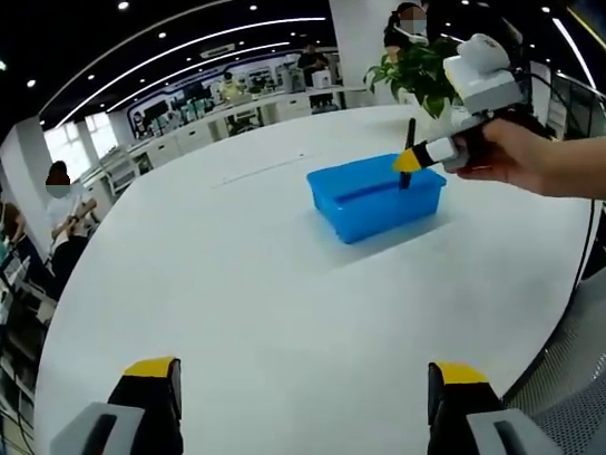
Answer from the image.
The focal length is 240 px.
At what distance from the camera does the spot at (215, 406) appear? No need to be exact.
6 inches

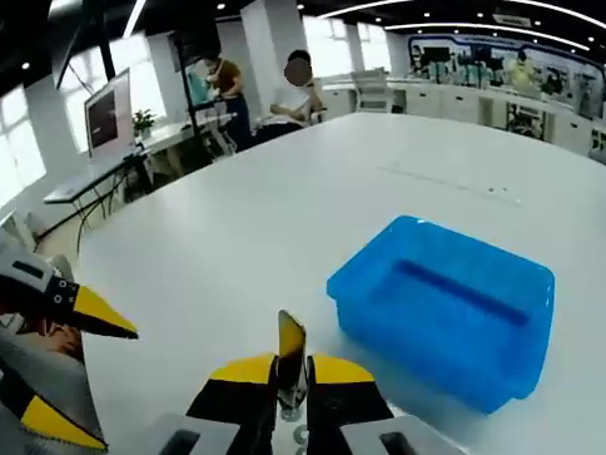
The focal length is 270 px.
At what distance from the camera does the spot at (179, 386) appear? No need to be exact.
7 inches

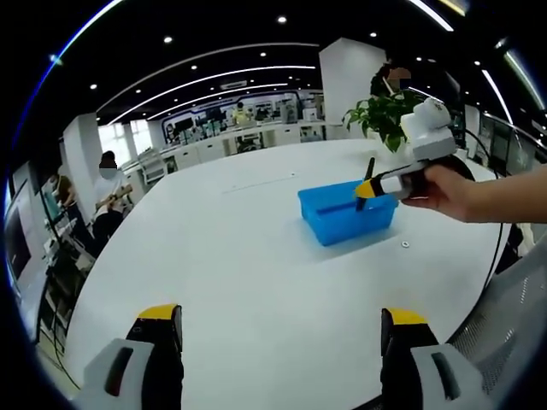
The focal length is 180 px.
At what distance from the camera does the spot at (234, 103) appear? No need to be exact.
169 inches

